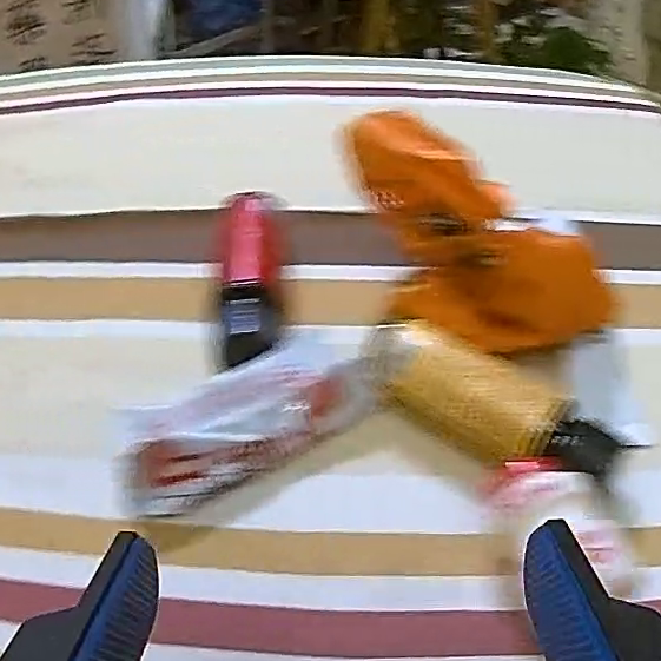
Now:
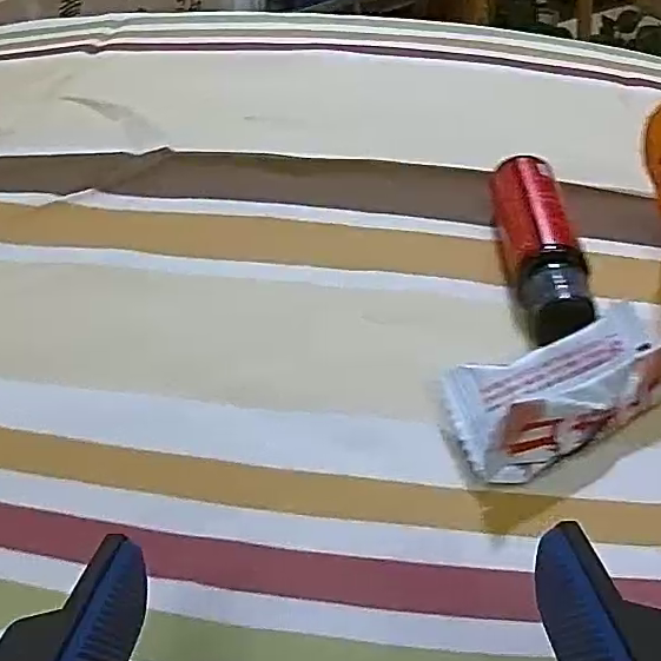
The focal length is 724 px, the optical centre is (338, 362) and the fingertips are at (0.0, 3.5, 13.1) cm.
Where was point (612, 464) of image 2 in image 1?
[274, 493]
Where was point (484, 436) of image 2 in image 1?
[129, 472]
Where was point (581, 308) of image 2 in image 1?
[258, 340]
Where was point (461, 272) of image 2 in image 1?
[174, 313]
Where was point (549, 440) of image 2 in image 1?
[197, 473]
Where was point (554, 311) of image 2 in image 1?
[235, 346]
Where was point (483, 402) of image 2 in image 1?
[130, 440]
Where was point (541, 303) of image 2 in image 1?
[226, 339]
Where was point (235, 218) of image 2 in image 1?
out of view
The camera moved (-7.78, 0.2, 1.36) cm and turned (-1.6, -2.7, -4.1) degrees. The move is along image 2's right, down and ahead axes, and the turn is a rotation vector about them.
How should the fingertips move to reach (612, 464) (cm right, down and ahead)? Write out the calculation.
Match in image 1: (274, 493)
Lens distortion: significant, but it mostly cancels in the depth
Corrected for the turn = (274, 493) rotated by (1.6, 2.7, 4.1) degrees = (300, 468)
Disparity in x = 300 − 612 = -312 px
Pixels from centre = 300 − 338 = -38 px
Depth = (focal length × move right − pixels from centre × move ahead) / disparity = (724 × (-7.78) − (-38) × 1.36) / (-312) = (-5632.72 − (-51.68)) / (-312) = -5581.04 / (-312) = 17.9 cm
Right of the camera ≈ 7.2 cm
Down from the camera ≈ 2.7 cm
From the fingertips = (right, down, depth) − fingertips = (7.2, 2.7, 17.9) − (0.0, 3.5, 13.1) = (7.2, -0.8, 4.8) cm
If I closed now, would that point be between the fingertips? no
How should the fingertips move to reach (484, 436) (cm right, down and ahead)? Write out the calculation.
Match in image 1: (129, 472)
Lens distortion: small
Corrected for the turn = (129, 472) rotated by (1.6, 2.7, 4.1) degrees = (160, 436)
Disparity in x = 160 − 484 = -324 px
Pixels from centre = 160 − 338 = -178 px
Depth = (focal length × move right − pixels from centre × move ahead) / disparity = (724 × (-7.78) − (-178) × 1.36) / (-324) = (-5632.72 − (-242.08)) / (-324) = -5390.64 / (-324) = 16.6 cm
Right of the camera = (x − centre x) × depth / focal length = (484 − 338) × 16.6 / 724 = 3.3 cm
Down from the camera = (y − centre y) × depth / focal length = (436 − 362) × 16.6 / 724 = 1.7 cm
From the fingertips = (right, down, depth) − fingertips = (3.3, 1.7, 16.6) − (0.0, 3.5, 13.1) = (3.3, -1.8, 3.5) cm
If I closed now, would that point be between the fingertips? no
